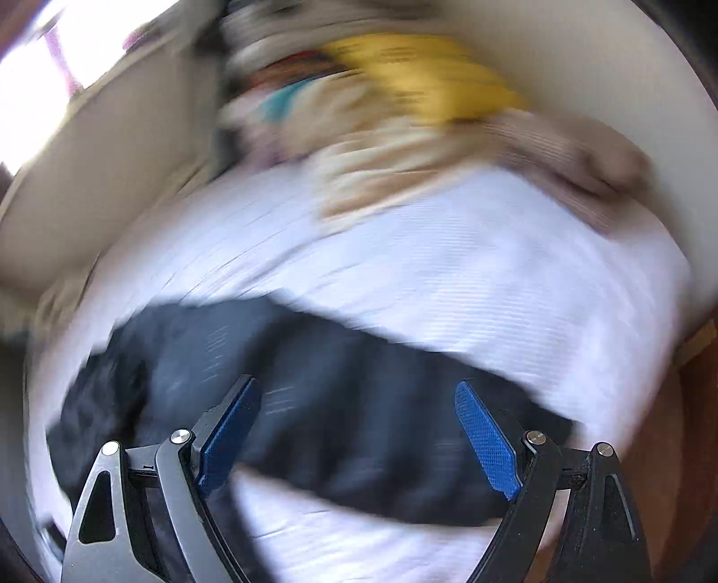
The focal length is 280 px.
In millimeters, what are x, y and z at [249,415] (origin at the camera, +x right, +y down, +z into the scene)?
(-41, 41, 95)

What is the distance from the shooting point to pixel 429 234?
34.4cm

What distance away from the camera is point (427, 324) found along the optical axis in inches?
10.84

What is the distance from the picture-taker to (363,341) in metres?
0.245

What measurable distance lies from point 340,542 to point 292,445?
0.335 feet

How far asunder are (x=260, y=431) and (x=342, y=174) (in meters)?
0.400

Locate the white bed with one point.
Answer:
[448,277]

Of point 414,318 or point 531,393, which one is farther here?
point 414,318

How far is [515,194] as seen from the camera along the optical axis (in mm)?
338

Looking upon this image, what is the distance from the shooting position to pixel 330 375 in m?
0.227

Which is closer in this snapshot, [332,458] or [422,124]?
[332,458]

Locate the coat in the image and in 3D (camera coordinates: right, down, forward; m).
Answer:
(313, 403), at (-0.035, 0.078, 0.217)

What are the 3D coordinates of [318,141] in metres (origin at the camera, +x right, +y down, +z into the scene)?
(-0.073, -0.323, 0.468)

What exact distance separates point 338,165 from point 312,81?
224 mm

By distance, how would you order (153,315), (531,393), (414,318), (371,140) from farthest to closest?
(371,140) → (153,315) → (414,318) → (531,393)

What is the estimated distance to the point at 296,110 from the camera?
1.422 feet

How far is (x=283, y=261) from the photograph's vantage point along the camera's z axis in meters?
0.394

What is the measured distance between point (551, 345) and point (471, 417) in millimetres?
196

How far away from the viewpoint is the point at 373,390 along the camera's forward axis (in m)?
0.217
